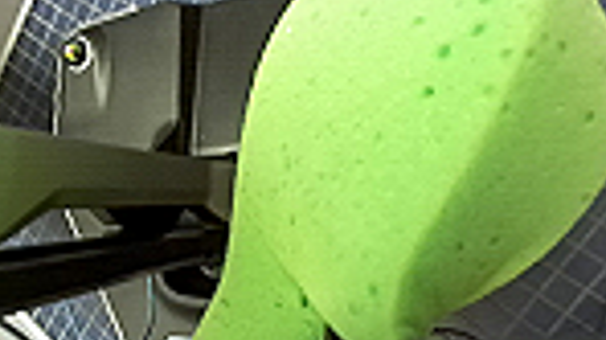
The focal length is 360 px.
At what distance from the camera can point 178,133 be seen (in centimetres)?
48.0

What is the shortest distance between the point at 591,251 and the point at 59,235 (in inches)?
42.59

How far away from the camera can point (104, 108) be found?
0.524m

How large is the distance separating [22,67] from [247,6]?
0.810m

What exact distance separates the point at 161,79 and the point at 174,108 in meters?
0.049

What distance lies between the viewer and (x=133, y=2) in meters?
0.851

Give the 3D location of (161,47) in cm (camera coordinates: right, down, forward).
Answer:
(-19.9, -17.3, 50.3)

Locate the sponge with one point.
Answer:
[419, 153]

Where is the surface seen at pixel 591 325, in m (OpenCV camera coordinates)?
(0.493, 0.266, 0.603)

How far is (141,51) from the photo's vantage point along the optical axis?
20.27 inches

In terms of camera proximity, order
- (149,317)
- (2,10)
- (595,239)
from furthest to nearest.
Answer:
(2,10) > (595,239) > (149,317)

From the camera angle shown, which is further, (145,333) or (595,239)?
(595,239)

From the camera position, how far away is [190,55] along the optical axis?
1.679ft

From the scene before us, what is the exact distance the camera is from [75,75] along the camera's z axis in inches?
21.37

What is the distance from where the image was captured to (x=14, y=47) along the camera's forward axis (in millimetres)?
973

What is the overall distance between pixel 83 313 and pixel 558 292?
100.0cm

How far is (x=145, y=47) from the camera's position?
1.685ft

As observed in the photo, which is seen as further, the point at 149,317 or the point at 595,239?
the point at 595,239
